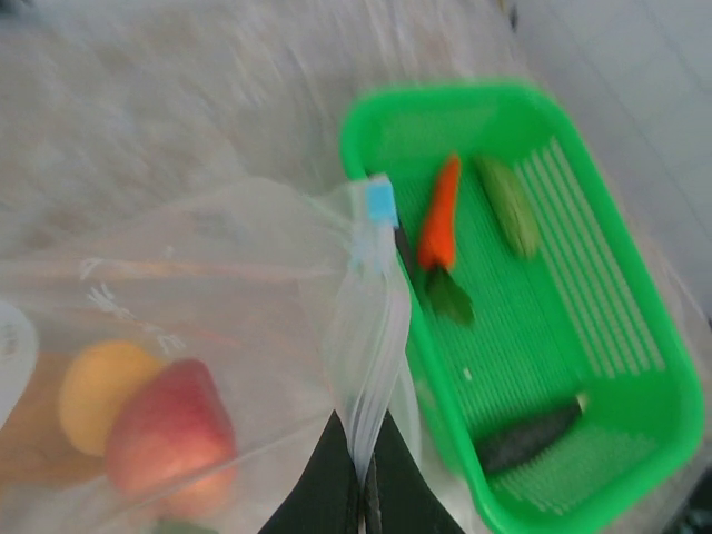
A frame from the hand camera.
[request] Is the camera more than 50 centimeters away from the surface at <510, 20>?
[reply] Yep
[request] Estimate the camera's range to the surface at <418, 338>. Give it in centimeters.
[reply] 30.9 centimeters
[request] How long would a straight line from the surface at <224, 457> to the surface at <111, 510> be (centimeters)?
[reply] 7.7 centimeters
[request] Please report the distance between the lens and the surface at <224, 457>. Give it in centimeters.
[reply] 32.6 centimeters
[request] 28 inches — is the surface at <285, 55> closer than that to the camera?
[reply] Yep
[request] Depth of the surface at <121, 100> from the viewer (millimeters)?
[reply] 384 millimeters
